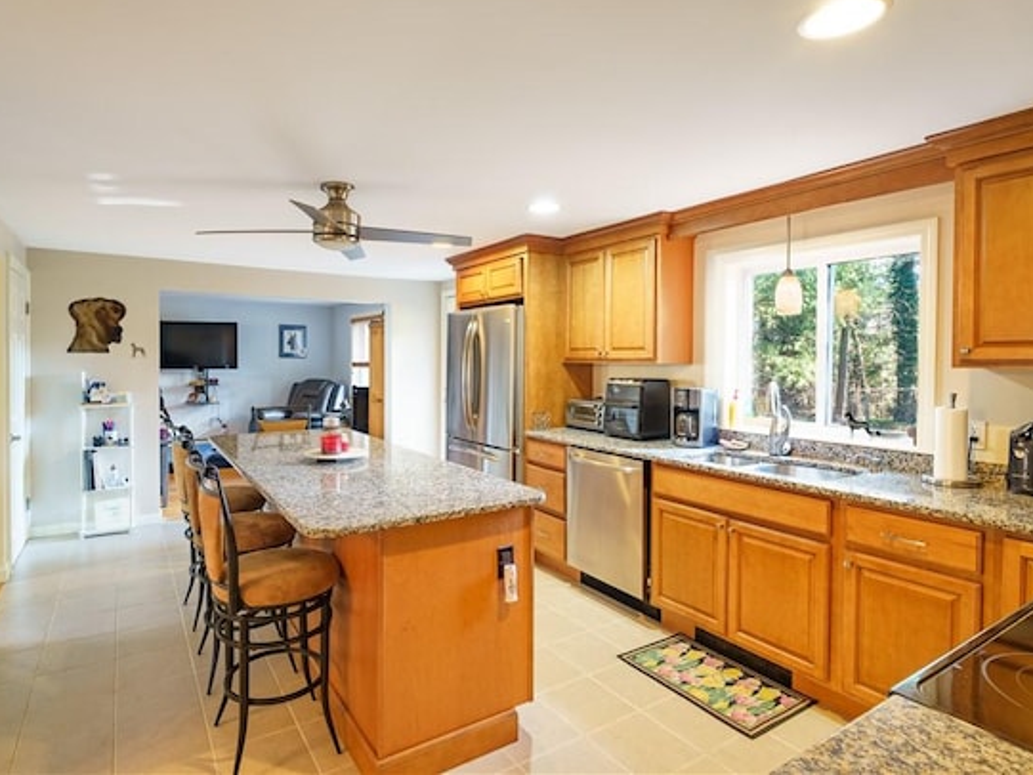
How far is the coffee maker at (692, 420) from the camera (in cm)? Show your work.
Edge pixels: (695, 387), (695, 447)
Actual size ≈ 35.0 cm
Apparent size = 447 - 387 = 60 px
Focal length ≈ 600 px
Depth = focal length · actual size / apparent size = 600 · 35.0 / 60 = 350.0 cm
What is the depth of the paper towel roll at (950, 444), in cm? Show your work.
Edge pixels: (950, 406), (949, 483)
Actual size ≈ 30.2 cm
Apparent size = √((950 - 949)² + (483 - 406)²) = 77 px
Depth = focal length · actual size / apparent size = 600 · 30.2 / 77 = 235.3 cm
